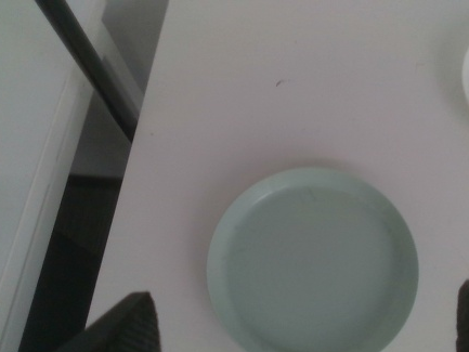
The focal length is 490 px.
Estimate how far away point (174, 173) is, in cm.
49.0
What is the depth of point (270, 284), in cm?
44.1
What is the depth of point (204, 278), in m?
0.447
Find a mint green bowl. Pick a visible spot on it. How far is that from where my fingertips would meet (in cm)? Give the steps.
Where the fingertips would meet: pixel (312, 323), depth ~ 11.9 cm
Mint green bowl: pixel (314, 266), depth ~ 44.6 cm
Forward = object depth - fingertip depth = 44.6 - 11.9 = 32.7 cm
Right of the fingertips ~ 1.3 cm
Down from the fingertips ~ 3.4 cm
Straight-line distance = sqrt(forward**2 + right**2 + down**2) = sqrt(32.7**2 + 1.3**2 + 3.4**2) = 32.9 cm
